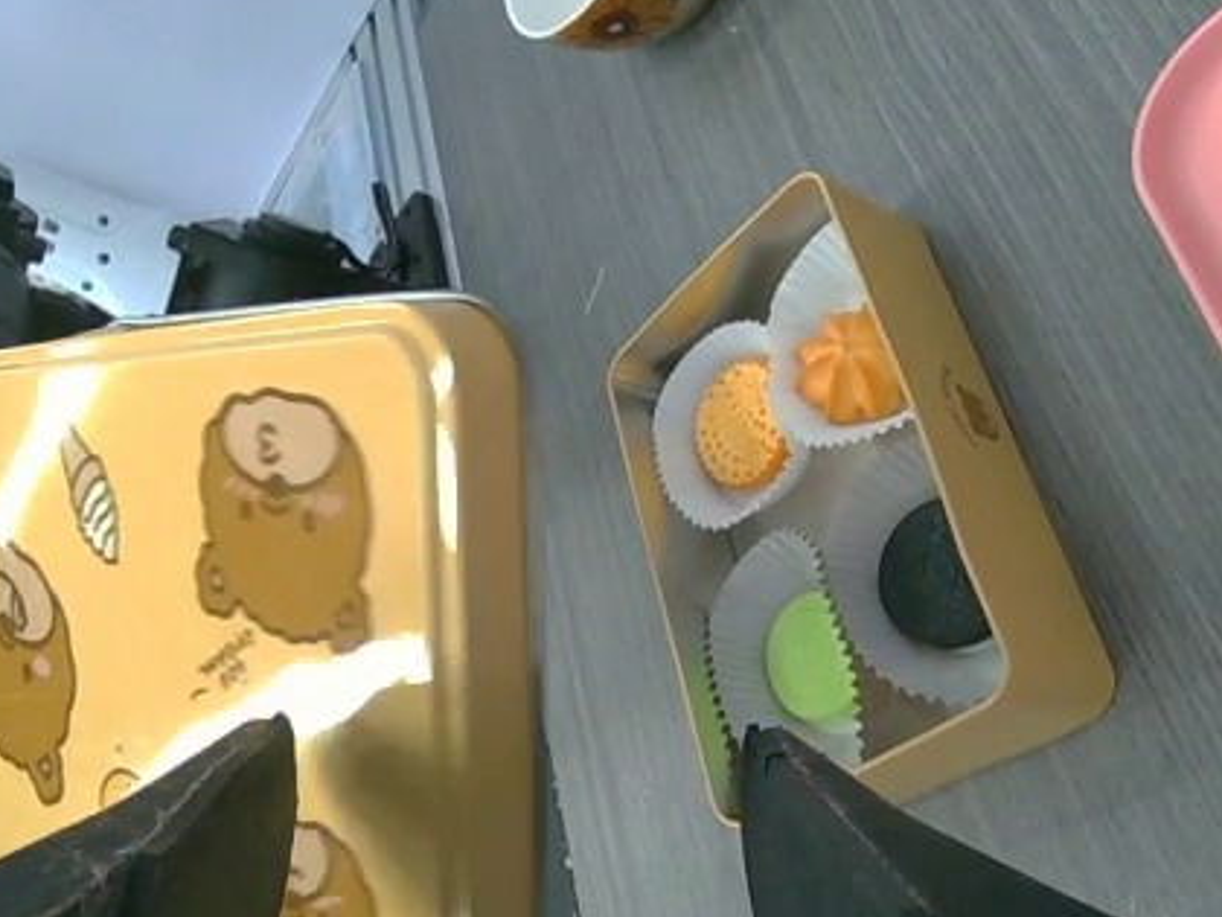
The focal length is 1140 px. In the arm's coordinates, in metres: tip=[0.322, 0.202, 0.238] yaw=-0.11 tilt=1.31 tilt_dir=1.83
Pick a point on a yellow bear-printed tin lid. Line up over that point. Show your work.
Yellow bear-printed tin lid: at (167, 531)
Spot straight below the gripper: (509, 753)
Gap right in the picture ~ -0.039 m
Gap up in the picture ~ 0.034 m
Picture right, in the arm's axes = (cos(yaw), sin(yaw)) = (cos(-0.11), sin(-0.11)) = (0.994, -0.110)
Picture up, in the arm's axes = (-sin(yaw), cos(yaw)) = (0.110, 0.994)
Move = gap right * picture right + gap up * picture up = -0.039 * (0.994, -0.110) + 0.034 * (0.110, 0.994) = (-0.035, 0.038) m
Target = tip + move = (0.322, 0.202) + (-0.035, 0.038) = (0.287, 0.240) m
Distance to move = sqrt((-0.035)**2 + 0.038**2) = 0.052 m
Lined up already (within 0.02 m)? 0.052 >= 0.02, so no
